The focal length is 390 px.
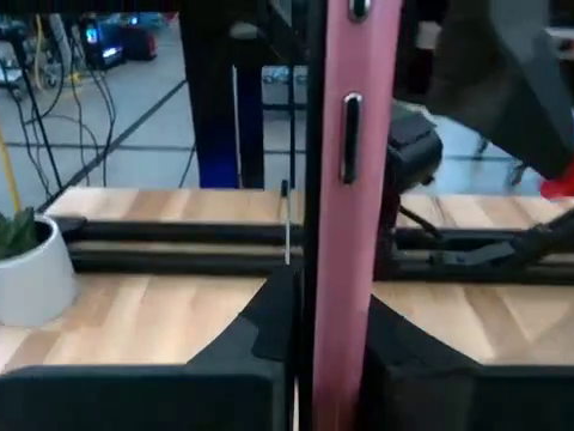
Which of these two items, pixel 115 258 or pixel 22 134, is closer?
pixel 115 258

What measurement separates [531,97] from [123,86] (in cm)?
399.7

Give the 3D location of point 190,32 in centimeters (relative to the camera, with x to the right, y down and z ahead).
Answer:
(-14.7, -27.7, 58.5)

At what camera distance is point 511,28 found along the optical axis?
5.11 inches

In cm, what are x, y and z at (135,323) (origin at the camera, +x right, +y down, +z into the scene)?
(-13.7, 9.8, 34.5)

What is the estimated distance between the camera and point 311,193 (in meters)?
0.057

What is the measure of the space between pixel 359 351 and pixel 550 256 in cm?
43.4

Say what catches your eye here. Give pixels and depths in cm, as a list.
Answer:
- small potted plant (11,256): 32.2 cm

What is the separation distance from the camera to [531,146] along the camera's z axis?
0.390 feet

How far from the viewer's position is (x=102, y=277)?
39.5cm

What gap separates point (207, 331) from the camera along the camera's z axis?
1.116ft

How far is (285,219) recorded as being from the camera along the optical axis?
18.80 inches

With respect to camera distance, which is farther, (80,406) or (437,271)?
(437,271)

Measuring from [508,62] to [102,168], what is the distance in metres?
2.469

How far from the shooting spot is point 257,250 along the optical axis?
0.418 metres

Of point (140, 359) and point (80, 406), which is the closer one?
point (80, 406)

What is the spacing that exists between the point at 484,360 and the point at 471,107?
0.254m

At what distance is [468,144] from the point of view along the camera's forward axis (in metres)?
2.552
